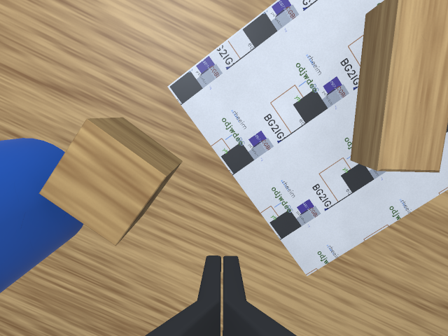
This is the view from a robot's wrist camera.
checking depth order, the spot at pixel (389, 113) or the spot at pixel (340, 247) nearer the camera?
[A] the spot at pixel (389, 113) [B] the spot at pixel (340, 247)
A
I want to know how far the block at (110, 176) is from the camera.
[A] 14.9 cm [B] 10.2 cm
A
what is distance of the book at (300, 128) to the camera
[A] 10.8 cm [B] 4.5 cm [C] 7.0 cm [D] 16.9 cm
D
